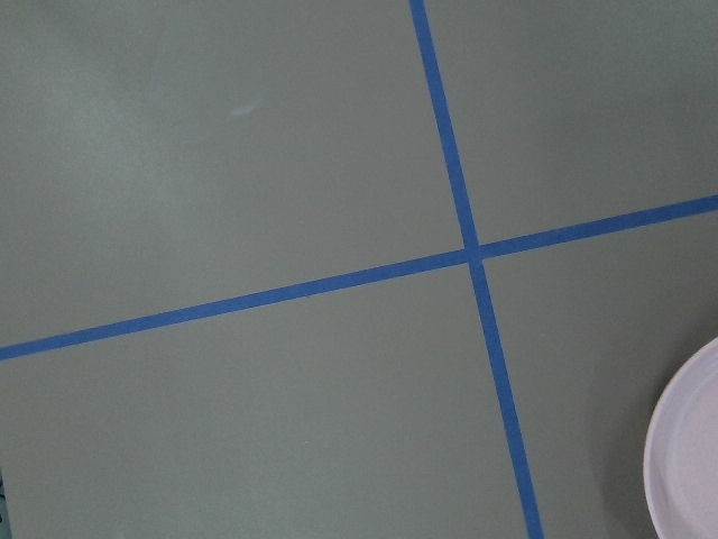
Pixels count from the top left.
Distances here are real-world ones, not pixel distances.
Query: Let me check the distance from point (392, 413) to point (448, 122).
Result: It's about 21.3 centimetres.
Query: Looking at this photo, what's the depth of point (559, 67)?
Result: 36.2 centimetres, roughly.
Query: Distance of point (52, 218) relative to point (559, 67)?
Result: I get 40.4 centimetres.
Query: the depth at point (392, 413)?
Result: Its depth is about 37.7 centimetres.
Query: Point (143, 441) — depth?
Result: It's roughly 40.6 centimetres from the lens.
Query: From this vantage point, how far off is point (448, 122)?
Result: Point (448, 122) sits about 37.4 centimetres away.
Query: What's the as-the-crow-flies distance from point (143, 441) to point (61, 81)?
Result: It's about 29.7 centimetres.
